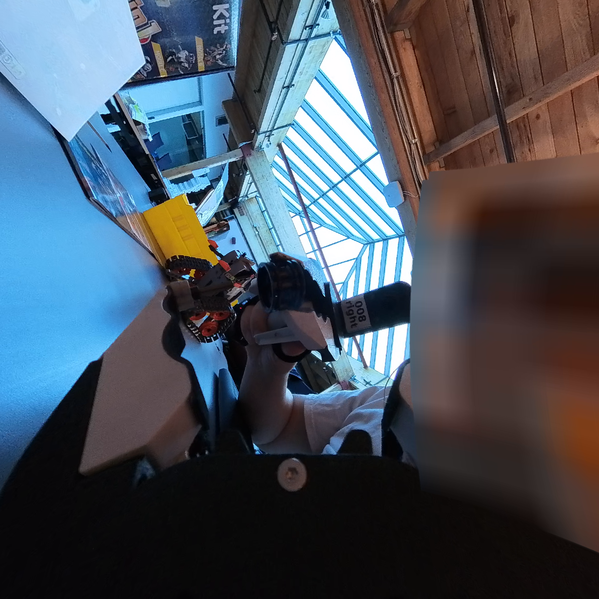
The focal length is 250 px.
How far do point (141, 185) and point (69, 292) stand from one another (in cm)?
92.0

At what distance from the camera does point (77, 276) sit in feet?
0.541

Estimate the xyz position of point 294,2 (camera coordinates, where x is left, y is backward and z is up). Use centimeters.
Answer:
(5.7, -317.2, 374.7)

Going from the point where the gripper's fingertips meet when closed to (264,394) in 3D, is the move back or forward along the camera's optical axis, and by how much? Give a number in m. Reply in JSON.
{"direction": "forward", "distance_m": 0.204}

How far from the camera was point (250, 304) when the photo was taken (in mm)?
271

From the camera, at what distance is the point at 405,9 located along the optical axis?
85.76 inches

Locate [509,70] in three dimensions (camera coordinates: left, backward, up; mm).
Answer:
(-1639, -1961, 1788)

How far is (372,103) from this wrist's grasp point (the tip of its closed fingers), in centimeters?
314.3

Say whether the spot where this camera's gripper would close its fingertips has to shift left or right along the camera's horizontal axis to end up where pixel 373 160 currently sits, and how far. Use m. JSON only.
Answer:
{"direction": "right", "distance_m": 1.421}

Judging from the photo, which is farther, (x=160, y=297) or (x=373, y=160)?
(x=373, y=160)

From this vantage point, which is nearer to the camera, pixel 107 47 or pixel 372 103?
pixel 107 47

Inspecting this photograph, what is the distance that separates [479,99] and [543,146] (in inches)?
27.34

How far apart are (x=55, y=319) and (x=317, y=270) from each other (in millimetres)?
181

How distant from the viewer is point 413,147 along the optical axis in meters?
2.531

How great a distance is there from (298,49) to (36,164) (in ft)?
17.140

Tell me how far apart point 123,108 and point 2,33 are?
2642 millimetres

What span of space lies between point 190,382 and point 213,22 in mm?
388

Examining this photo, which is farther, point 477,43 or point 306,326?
point 477,43

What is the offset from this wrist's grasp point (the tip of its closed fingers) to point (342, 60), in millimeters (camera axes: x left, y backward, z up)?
(-728, -4139, 4075)

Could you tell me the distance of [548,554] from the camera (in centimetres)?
4.3

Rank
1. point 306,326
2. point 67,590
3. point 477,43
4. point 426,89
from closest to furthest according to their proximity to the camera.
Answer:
point 67,590, point 306,326, point 477,43, point 426,89

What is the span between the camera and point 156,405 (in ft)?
0.222

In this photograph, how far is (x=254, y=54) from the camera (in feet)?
15.711

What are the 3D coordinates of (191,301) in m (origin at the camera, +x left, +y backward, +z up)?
(0.055, -0.127, -0.001)

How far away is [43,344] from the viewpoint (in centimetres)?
11.0

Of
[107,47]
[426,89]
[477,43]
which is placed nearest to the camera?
[107,47]

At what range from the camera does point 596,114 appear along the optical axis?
5.518 ft
